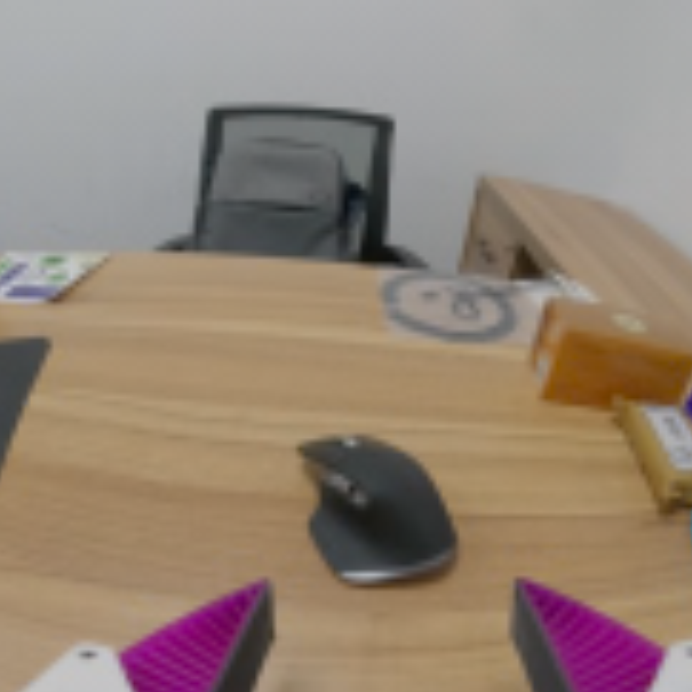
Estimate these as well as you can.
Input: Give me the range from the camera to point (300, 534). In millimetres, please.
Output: 290
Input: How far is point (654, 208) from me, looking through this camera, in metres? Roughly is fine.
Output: 1.13
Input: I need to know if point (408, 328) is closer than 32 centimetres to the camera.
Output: no
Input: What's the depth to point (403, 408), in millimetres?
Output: 402
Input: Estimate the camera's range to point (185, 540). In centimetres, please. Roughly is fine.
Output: 28
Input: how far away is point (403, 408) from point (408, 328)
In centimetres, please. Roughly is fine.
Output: 13
